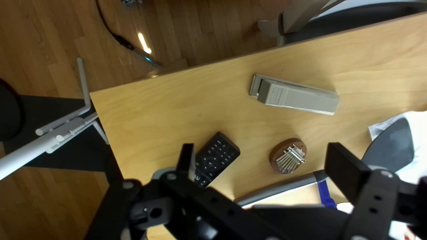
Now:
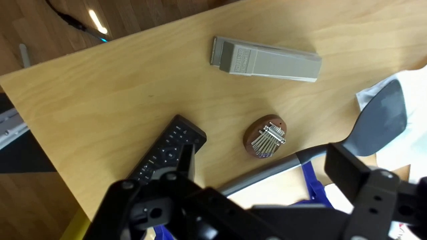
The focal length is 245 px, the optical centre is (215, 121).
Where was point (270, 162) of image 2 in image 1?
[290, 178]
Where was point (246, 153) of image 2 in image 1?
[270, 168]
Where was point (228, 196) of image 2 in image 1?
[252, 203]
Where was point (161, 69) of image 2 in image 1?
[210, 95]
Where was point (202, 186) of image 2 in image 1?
[232, 193]
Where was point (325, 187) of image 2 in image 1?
[338, 205]
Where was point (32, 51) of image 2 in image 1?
[86, 64]
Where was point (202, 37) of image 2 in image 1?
[244, 74]
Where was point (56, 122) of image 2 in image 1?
[125, 129]
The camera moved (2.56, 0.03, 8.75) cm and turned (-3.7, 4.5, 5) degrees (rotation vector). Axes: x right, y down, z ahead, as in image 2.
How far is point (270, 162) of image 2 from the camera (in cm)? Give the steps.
In image 1: (290, 178)
Lens distortion: small
With the camera's turn undone = (290, 178) rotated by (3.7, -4.5, -5) degrees = (272, 155)
Parallax in y = 155 - 162 = -7 px, too small to triangulate
Estimated depth: about 39.3 cm
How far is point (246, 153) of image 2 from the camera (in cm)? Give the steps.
In image 1: (270, 168)
Lens distortion: small
With the camera's turn undone = (270, 168) rotated by (3.7, -4.5, -5) degrees = (253, 147)
Parallax in x = 253 - 246 = 7 px, too small to triangulate
Estimated depth: about 38.3 cm
